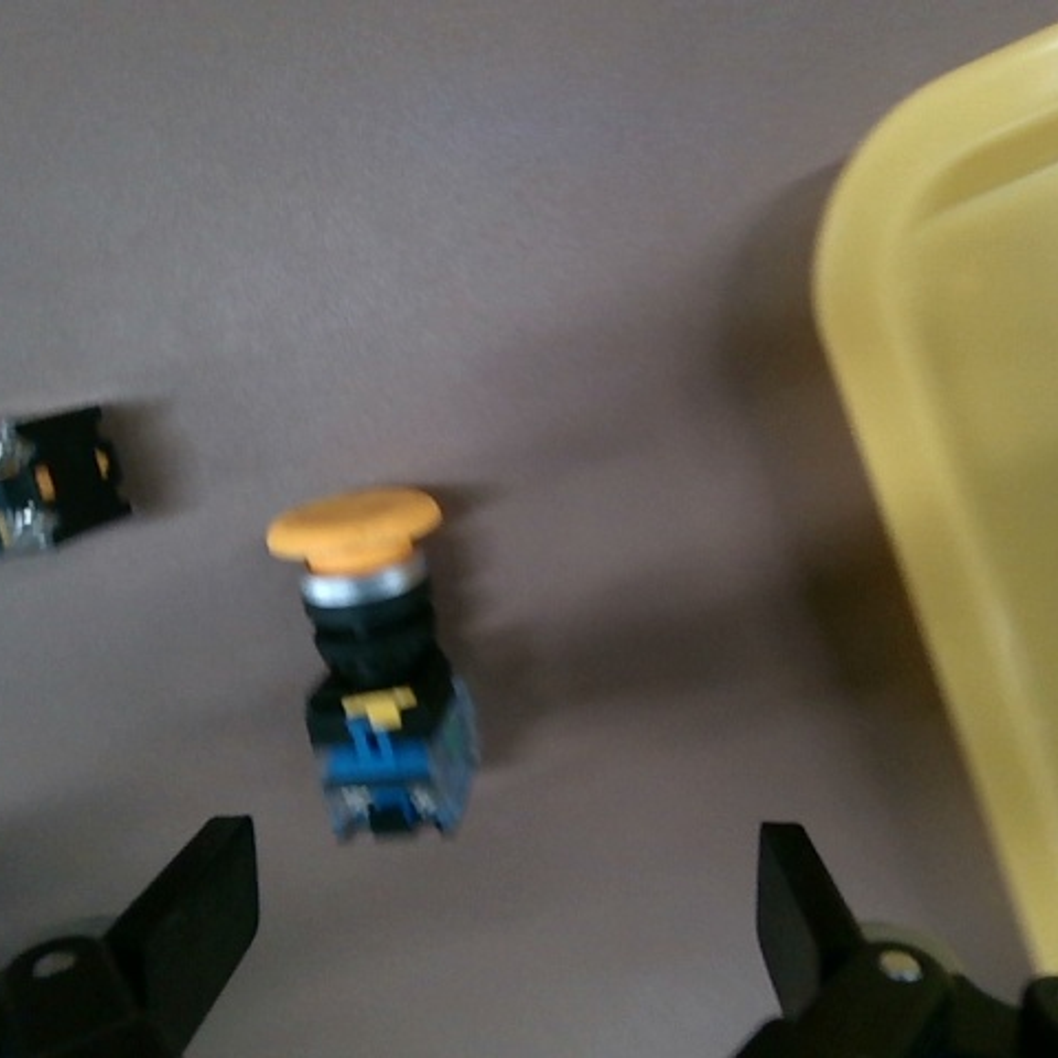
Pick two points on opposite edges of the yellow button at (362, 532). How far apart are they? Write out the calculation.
Real span ≈ 3.5 cm
Edges: (267, 532), (428, 532)
Span in the image = 428 − 267 = 161 px
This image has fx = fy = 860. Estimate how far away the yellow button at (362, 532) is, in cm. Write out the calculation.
Distance = focal length × real span ÷ span in the image = 860 × 3.5 ÷ 161 = 18.7 cm
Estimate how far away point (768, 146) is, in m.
0.185
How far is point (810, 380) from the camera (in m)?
0.198
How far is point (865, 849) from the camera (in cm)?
22.9
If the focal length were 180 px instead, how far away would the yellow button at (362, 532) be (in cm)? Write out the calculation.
Distance = focal length × real span ÷ span in the image = 180 × 3.5 ÷ 161 = 3.9 cm
